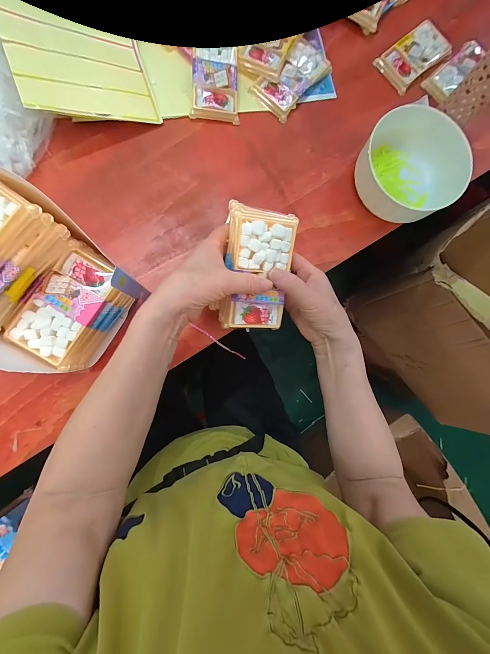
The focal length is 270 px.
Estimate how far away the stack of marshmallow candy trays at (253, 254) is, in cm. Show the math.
Edges: (264, 209), (247, 329)
Real span: about 14.6 cm
Span in the image = sqrt((264 - 247)^2 + (329 - 209)^2) = 121 px
Distance = focal length * real span / span in the image = 270 * 14.6 / 121 = 32.6 cm
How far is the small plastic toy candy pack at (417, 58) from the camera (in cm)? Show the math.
Edges: (387, 80), (441, 33)
Real span: about 12.9 cm
Span in the image = sqrt((441 - 387)^2 + (80 - 33)^2) = 72 px
Distance = focal length * real span / span in the image = 270 * 12.9 / 72 = 48.4 cm
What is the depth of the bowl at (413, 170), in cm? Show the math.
Edges: (412, 103), (412, 222)
Real span: about 18.9 cm
Span in the image = 222 - 103 = 119 px
Distance = focal length * real span / span in the image = 270 * 18.9 / 119 = 42.9 cm
